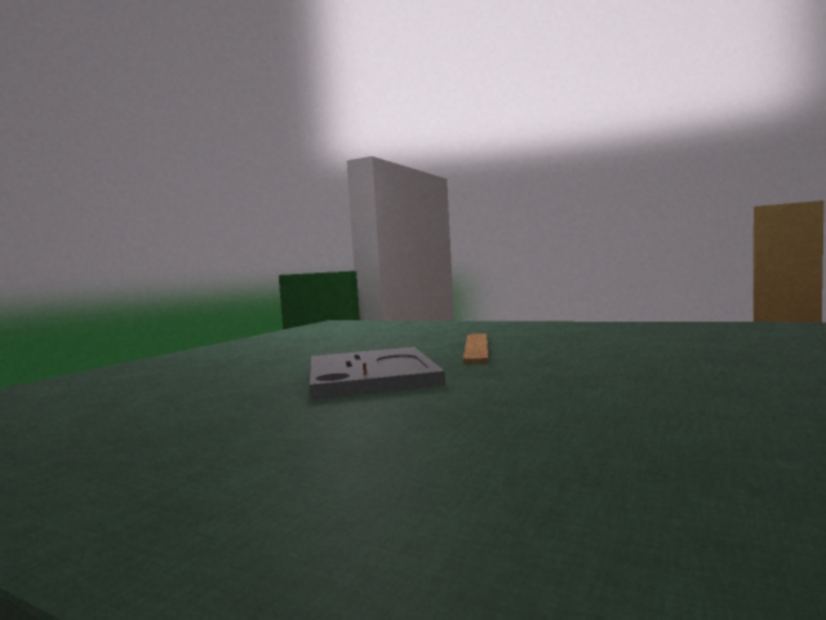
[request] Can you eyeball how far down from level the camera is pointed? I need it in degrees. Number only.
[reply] 5
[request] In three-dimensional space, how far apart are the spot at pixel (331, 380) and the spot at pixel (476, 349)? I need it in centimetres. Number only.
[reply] 24
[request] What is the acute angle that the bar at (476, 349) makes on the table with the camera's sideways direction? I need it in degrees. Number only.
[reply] 82
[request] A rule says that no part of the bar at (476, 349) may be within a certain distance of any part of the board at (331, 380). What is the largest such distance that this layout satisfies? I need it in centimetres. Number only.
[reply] 5
